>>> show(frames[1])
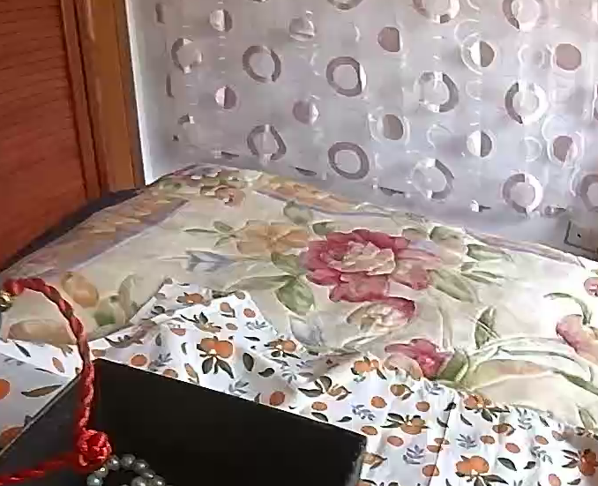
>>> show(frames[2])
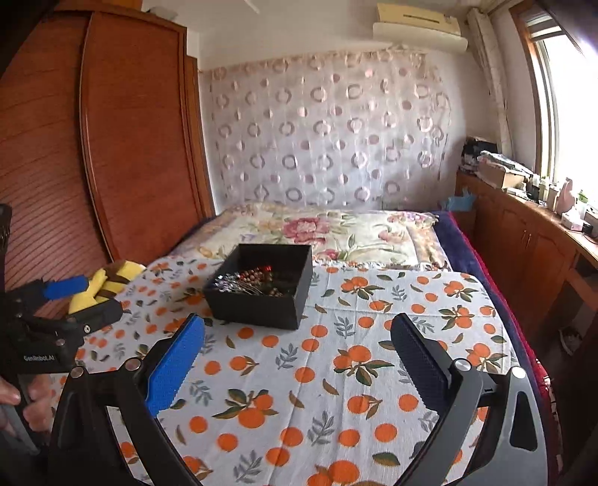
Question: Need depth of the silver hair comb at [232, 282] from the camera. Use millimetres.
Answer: It's 302 millimetres away.

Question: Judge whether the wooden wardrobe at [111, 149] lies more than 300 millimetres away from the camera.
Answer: Yes.

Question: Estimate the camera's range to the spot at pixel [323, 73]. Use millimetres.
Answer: That's 1563 millimetres.

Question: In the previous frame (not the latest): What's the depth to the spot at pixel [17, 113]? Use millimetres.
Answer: I'd estimate 1030 millimetres.

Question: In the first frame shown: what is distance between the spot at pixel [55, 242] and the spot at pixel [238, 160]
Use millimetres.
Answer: My estimate is 1265 millimetres.

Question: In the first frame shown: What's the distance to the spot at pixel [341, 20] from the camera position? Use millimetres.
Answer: Roughly 1849 millimetres.

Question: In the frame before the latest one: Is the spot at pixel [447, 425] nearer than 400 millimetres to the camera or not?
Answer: No.

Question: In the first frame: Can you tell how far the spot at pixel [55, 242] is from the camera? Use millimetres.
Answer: I'd estimate 999 millimetres.

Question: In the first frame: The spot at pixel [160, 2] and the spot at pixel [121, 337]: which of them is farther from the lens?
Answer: the spot at pixel [160, 2]

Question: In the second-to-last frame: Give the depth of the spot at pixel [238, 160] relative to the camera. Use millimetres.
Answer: The depth is 2199 millimetres.

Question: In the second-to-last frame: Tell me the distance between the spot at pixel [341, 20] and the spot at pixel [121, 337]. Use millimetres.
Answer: It's about 1542 millimetres.

